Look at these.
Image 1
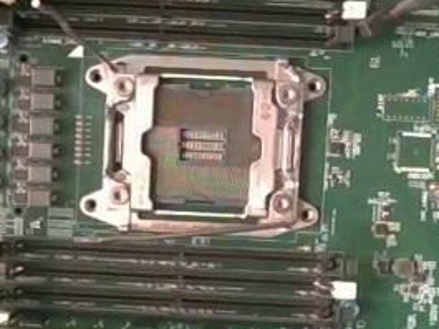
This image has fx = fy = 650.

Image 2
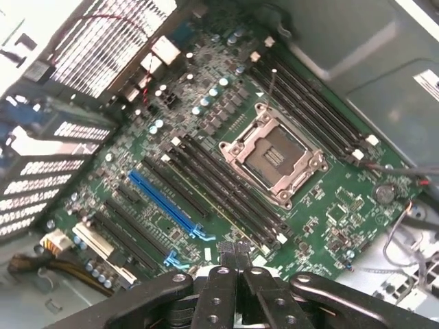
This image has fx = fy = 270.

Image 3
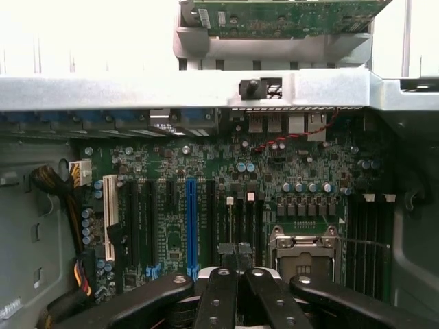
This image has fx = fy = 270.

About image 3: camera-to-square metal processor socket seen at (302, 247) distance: 10.9 inches
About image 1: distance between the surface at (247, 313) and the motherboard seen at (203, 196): 2.2 inches
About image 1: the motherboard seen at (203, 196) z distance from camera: 11.3 inches
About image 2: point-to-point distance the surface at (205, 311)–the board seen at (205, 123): 9.1 inches
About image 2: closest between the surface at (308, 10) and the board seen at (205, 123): the surface at (308, 10)
